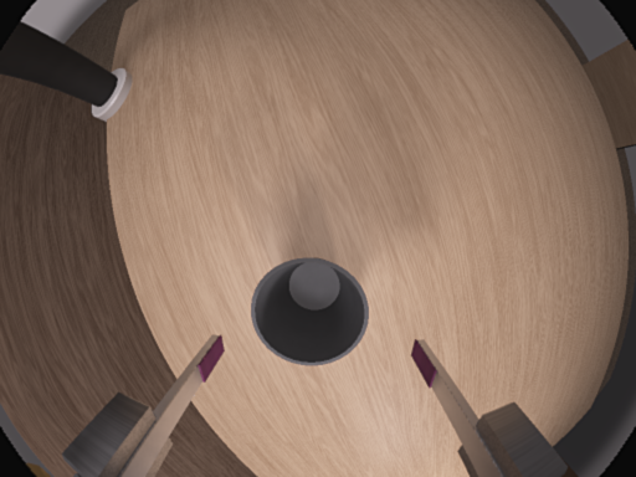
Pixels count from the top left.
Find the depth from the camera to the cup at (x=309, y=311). ~218 millimetres
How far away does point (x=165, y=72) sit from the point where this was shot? ~212 millimetres
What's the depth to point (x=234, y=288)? ~227 millimetres
